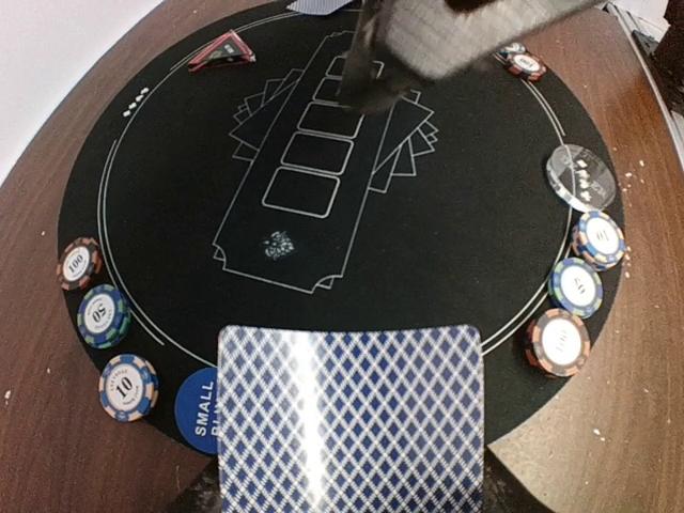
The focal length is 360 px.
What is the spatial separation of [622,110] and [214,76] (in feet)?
1.373

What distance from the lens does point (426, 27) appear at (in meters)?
0.056

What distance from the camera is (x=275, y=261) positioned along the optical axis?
0.214 metres

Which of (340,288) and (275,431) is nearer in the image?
(275,431)

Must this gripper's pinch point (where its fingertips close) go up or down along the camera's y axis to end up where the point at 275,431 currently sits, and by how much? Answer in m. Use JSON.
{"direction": "up", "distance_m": 0.019}

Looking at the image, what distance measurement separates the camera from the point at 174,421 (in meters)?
0.176

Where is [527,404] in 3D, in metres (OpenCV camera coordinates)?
(0.099, 0.078, 0.177)

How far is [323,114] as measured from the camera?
26.4 centimetres

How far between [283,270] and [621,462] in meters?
0.248

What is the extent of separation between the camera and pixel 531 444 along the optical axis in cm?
17.0

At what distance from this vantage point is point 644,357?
186mm

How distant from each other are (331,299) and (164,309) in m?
0.106

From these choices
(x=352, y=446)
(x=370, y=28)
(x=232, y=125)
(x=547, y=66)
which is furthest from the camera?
(x=547, y=66)

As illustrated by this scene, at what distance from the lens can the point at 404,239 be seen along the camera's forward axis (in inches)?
8.62

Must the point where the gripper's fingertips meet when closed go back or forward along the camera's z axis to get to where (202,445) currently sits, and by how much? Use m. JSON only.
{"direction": "forward", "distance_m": 0.074}

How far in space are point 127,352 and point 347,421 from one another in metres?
0.186

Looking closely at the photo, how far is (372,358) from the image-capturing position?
0.075 m

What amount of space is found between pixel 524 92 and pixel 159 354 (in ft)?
1.177

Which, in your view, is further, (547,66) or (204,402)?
(547,66)

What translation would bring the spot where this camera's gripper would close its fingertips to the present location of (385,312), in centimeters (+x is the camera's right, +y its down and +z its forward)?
(1.8, -2.8, 10.8)

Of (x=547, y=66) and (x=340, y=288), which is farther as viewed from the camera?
(x=547, y=66)

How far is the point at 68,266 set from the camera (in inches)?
8.02

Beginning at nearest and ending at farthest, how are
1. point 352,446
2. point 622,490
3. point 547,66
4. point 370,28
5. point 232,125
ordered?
point 352,446, point 370,28, point 622,490, point 232,125, point 547,66

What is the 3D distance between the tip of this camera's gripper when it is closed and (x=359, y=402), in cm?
3.3

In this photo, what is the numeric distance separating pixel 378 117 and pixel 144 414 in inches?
10.23

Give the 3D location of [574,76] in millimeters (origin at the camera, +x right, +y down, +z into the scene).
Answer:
(241, -207, 301)

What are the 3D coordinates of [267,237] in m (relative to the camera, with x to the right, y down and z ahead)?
(-0.053, -0.018, 0.221)
